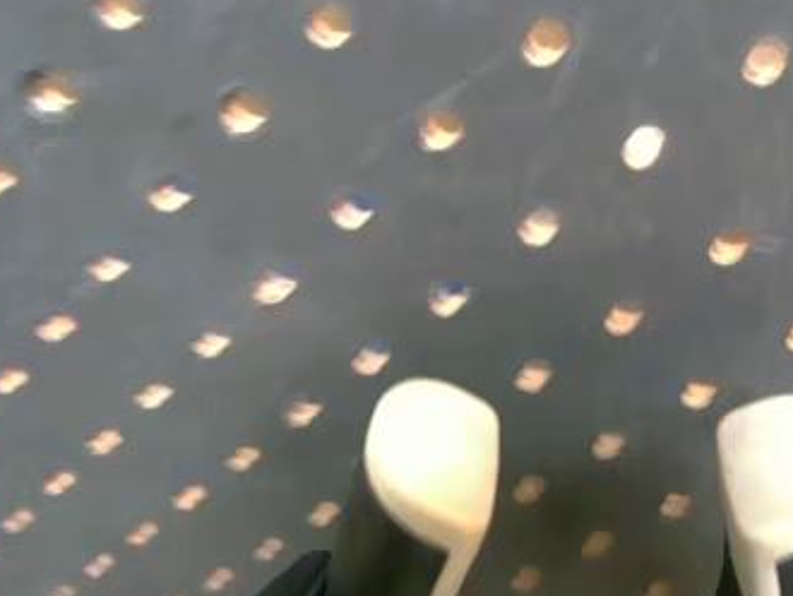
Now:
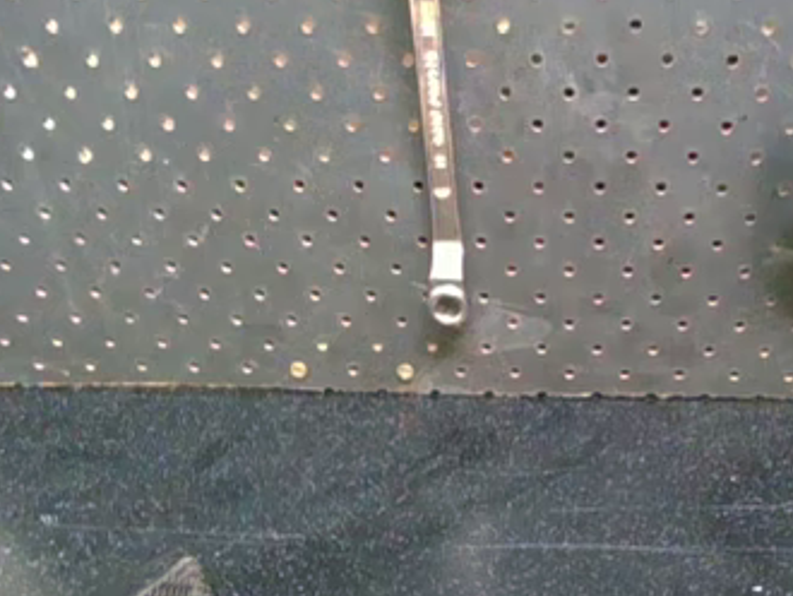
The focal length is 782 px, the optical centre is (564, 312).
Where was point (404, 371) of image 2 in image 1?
out of view
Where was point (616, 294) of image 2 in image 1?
out of view
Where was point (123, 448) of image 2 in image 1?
out of view
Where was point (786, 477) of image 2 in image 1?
out of view
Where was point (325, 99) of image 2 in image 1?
out of view
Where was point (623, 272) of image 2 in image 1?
out of view
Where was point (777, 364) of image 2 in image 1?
out of view
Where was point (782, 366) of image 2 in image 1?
out of view
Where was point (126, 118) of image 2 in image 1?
out of view
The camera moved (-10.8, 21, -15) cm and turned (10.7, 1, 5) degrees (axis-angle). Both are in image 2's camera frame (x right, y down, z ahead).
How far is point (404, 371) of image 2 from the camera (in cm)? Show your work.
Same point in image 1: out of view, so can't triangulate
Depth by eye ≈ 37.6 cm
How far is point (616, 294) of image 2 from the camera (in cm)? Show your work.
Same point in image 1: out of view, so can't triangulate
Depth by eye ≈ 35.4 cm
